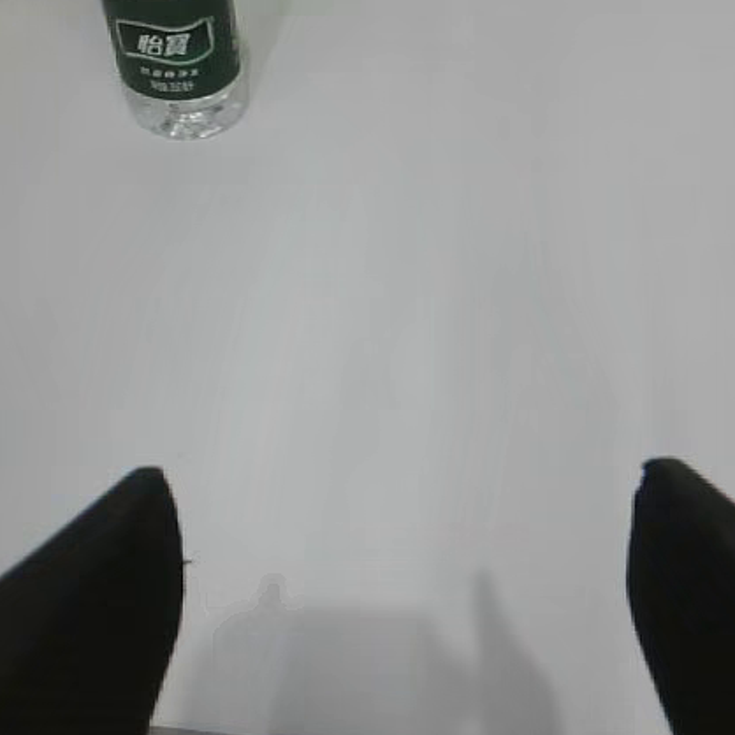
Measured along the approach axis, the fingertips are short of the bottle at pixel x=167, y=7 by 11.1 inches.
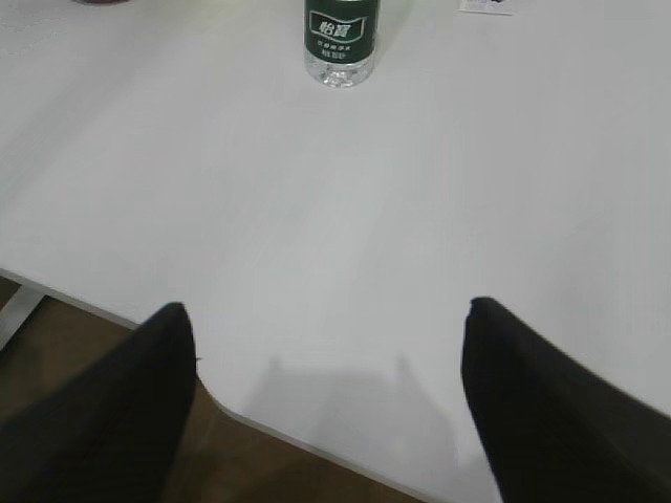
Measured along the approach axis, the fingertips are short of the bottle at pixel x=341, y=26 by 11.5 inches.
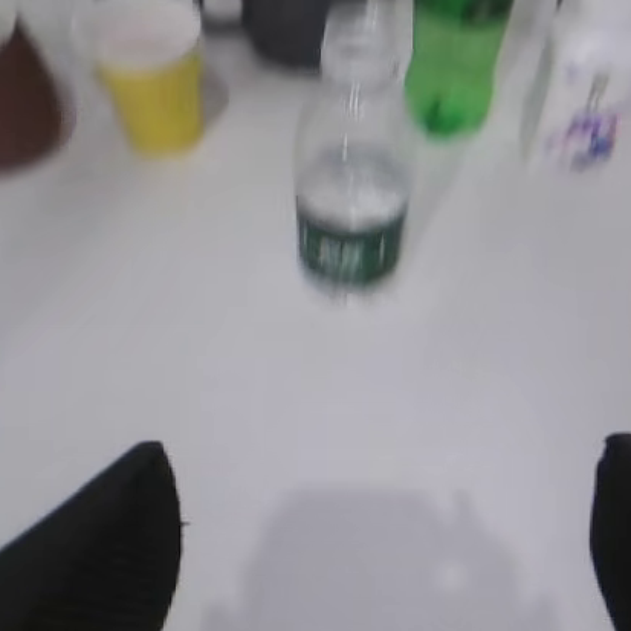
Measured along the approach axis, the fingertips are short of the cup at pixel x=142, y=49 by 15.0 inches.
